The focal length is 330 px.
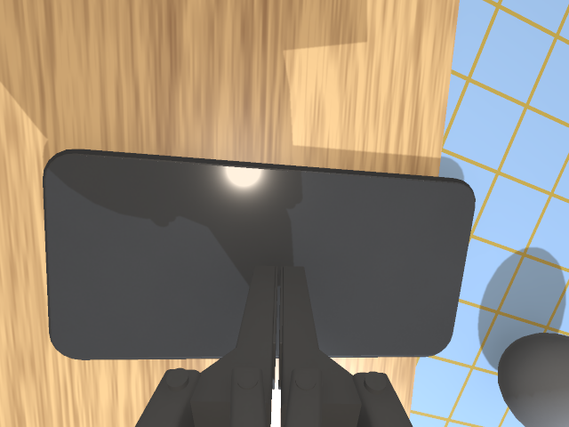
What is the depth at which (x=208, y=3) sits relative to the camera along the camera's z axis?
11.2cm

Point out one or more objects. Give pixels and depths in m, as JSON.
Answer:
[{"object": "ball", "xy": [537, 379], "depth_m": 0.125}, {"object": "phone", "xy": [205, 235], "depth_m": 0.117}]

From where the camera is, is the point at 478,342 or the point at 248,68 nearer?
the point at 248,68

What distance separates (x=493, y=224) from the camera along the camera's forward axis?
14.2 centimetres

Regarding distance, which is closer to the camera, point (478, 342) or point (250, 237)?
point (250, 237)

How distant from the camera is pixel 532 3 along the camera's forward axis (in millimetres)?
128

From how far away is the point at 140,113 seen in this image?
0.377ft

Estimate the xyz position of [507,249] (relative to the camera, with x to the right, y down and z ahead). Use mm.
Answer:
(99, 16, 145)

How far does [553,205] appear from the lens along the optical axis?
14.5cm

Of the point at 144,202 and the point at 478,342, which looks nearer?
the point at 144,202

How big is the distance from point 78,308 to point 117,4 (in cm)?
10.4

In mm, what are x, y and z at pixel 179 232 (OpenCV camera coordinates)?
(-37, 7, 116)

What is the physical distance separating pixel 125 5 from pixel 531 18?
0.151 meters

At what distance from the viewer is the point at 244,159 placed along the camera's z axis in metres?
0.122

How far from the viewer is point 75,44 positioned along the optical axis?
0.109 m

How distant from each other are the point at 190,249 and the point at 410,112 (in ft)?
0.323

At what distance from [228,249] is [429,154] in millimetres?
88

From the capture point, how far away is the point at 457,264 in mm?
133
